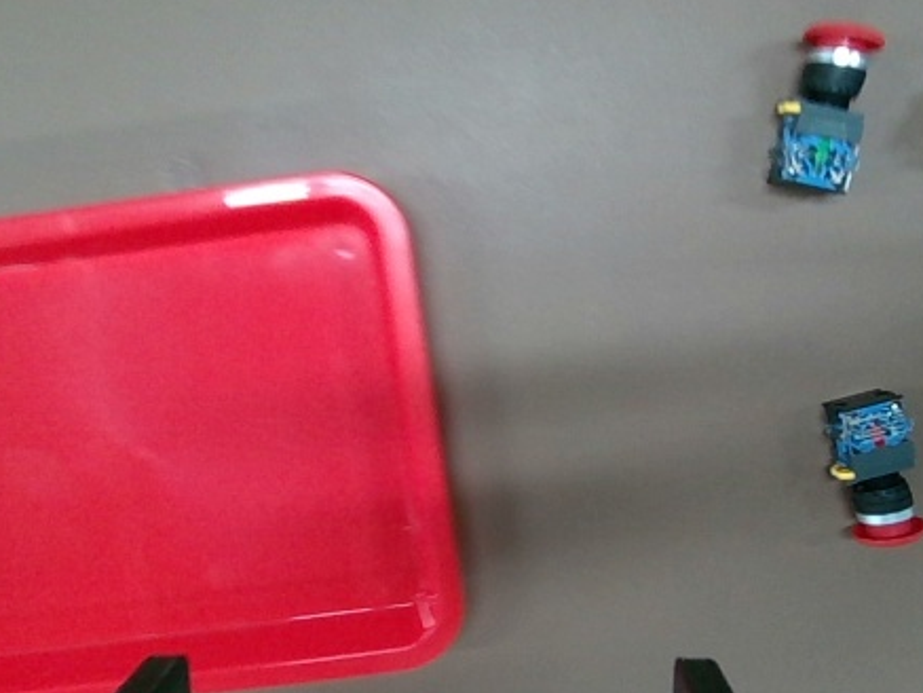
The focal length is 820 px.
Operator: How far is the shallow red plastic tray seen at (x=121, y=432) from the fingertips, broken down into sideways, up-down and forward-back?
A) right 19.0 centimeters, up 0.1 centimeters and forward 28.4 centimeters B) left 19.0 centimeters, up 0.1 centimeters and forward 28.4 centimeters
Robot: B
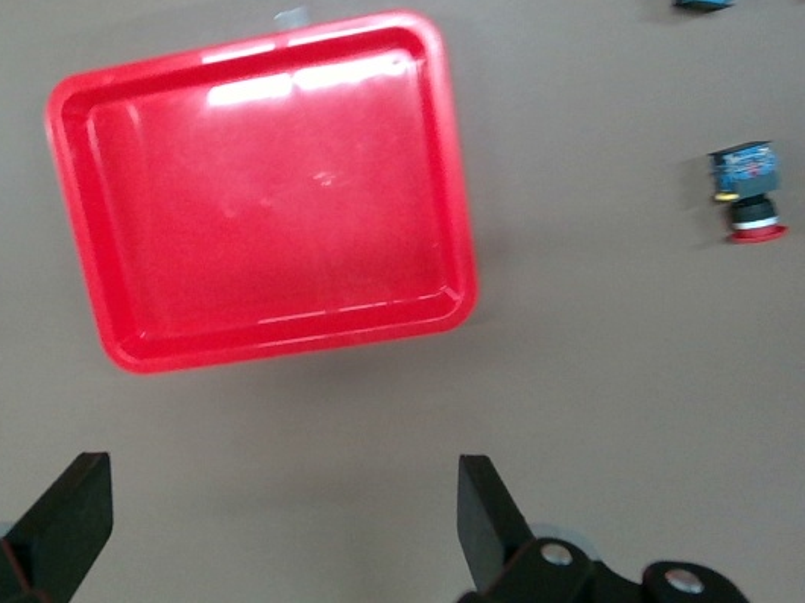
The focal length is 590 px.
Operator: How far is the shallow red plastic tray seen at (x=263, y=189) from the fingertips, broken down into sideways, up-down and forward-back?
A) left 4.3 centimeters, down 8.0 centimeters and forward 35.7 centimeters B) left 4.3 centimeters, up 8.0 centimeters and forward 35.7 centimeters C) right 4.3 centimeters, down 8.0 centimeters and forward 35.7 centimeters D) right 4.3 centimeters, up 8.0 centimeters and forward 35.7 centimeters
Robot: B
